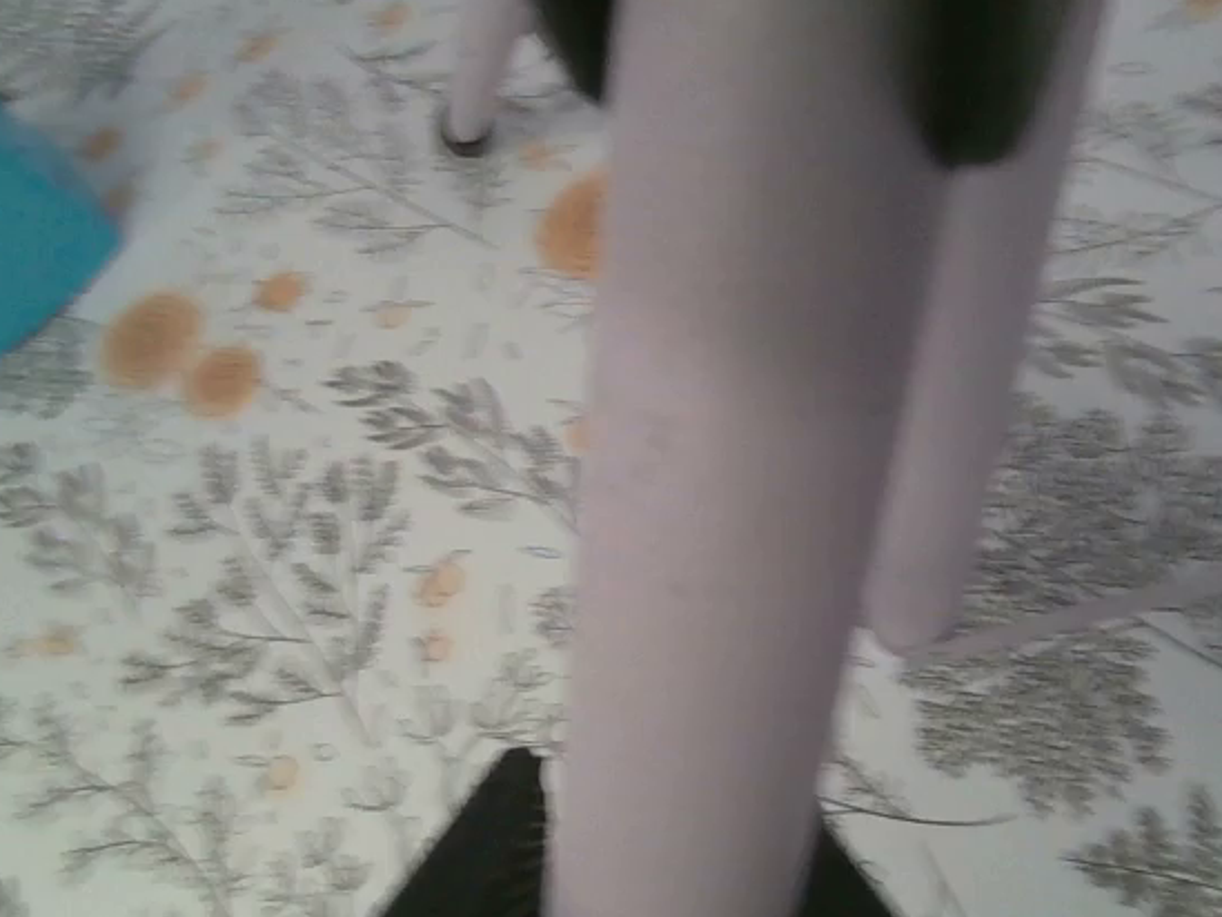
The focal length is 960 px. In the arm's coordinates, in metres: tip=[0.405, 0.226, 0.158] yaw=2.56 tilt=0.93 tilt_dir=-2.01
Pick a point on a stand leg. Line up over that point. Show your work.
Stand leg: pixel (773, 168)
Where the gripper would land: (648, 804)
Offset right in the image ≈ 0.020 m
Offset up in the image ≈ 0.020 m
Image right, in the arm's axes = (cos(yaw), sin(yaw)) = (cos(2.56), sin(2.56)) = (-0.836, 0.549)
Image up, in the arm's axes = (-sin(yaw), cos(yaw)) = (-0.549, -0.836)
Move = offset right * image right + offset up * image up = 0.020 * (-0.836, 0.549) + 0.020 * (-0.549, -0.836) = (-0.028, -0.006) m
Goal = tip + move = (0.405, 0.226) + (-0.028, -0.006) = (0.377, 0.220) m
Length of the move = sqrt((-0.028)^2 + (-0.006)^2) = 0.029 m
Lined up before moving (within 0.02 m)? 0.029 >= 0.02, so no
